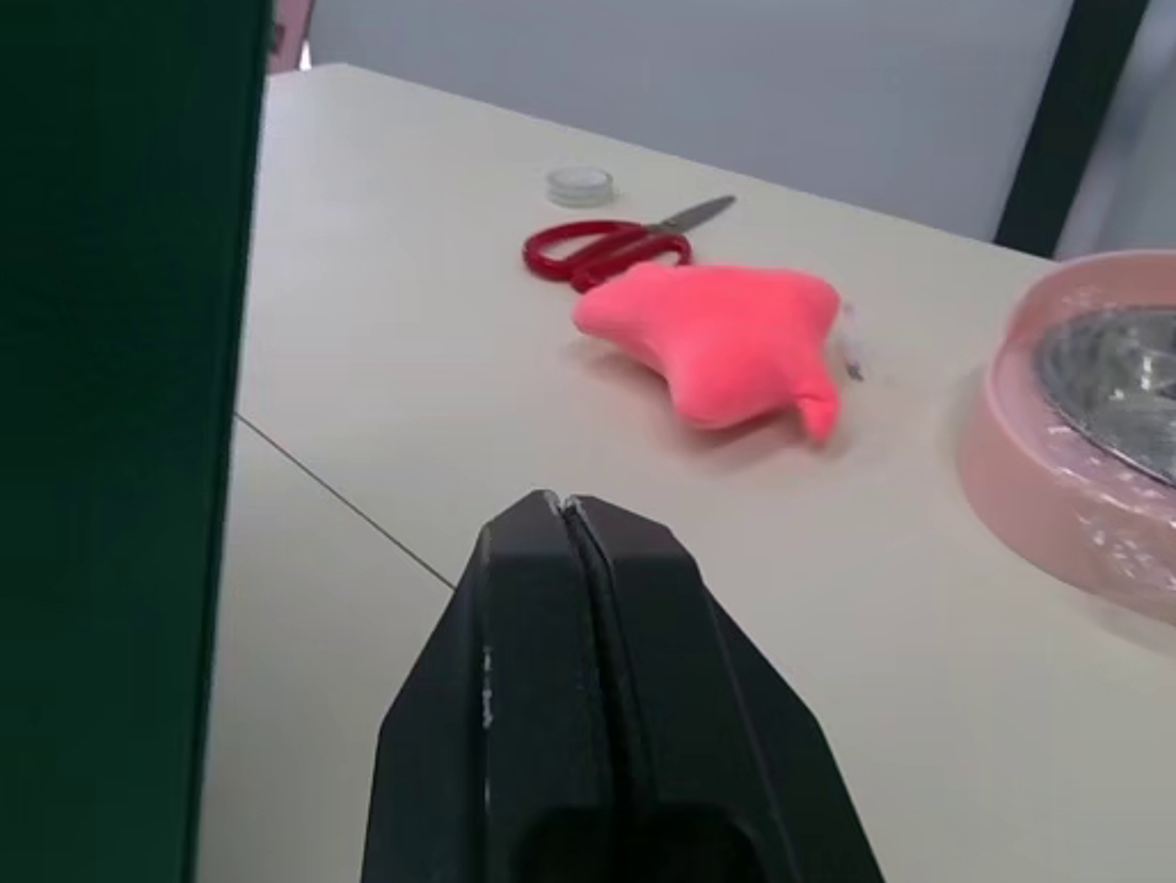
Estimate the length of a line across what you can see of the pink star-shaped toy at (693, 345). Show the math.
True size ~ 9.1 cm
Edges: (598, 337), (821, 357)
Size in pixels = sqrt((821 - 598)**2 + (357 - 337)**2) = 224 px
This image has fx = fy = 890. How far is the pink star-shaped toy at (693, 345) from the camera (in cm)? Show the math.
Depth = focal length * true size / size in pixels = 890 * 9.1 / 224 = 36.2 cm
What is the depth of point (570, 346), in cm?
40.6
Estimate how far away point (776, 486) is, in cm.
32.2
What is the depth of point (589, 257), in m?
0.477
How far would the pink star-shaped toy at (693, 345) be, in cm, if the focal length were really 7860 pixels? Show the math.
Depth = focal length * true size / size in pixels = 7860 * 9.1 / 224 = 319.3 cm
